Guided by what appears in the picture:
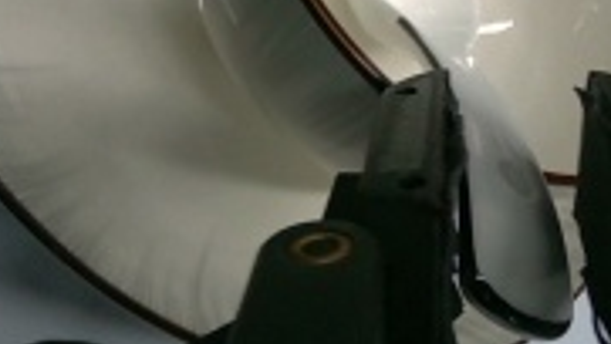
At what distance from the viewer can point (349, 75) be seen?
10.8 centimetres

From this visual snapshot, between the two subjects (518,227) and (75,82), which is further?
(75,82)

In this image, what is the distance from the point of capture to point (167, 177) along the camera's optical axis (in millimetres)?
151

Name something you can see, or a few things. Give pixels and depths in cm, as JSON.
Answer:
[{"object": "spoon", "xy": [501, 214], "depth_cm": 8.2}]

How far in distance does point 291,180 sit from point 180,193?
27 mm

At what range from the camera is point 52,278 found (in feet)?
0.49

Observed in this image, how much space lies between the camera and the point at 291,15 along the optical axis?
0.11 meters

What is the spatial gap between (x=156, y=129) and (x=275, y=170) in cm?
2.6

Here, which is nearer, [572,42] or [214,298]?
[214,298]

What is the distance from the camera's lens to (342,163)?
0.406 feet

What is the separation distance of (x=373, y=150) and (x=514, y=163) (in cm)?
2.0

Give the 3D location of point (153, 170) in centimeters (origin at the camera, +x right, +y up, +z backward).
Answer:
(-2.9, 0.1, -15.1)

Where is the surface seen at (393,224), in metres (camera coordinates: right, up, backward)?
(0.009, -0.005, -0.073)

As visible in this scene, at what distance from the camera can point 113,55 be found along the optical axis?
0.16 metres

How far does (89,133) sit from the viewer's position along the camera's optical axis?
14.7 cm

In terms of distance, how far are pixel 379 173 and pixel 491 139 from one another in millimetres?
21

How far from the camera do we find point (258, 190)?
0.16 meters
